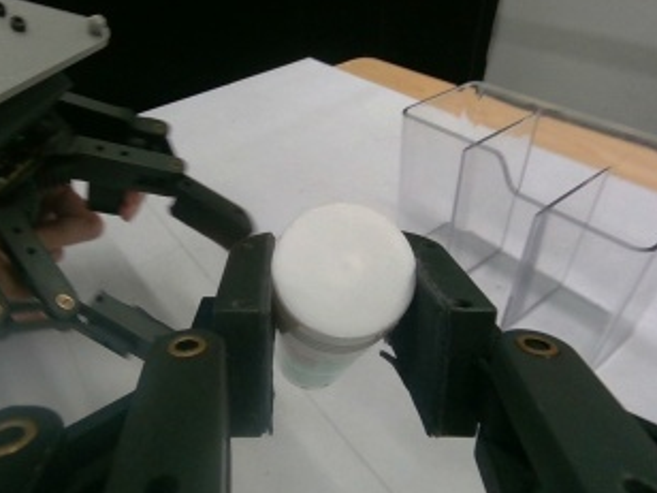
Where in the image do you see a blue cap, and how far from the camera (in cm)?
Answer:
blue cap not found
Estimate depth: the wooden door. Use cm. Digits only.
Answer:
no wooden door visible
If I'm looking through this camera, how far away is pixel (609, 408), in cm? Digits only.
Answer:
6.0
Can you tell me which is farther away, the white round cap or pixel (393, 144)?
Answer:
pixel (393, 144)
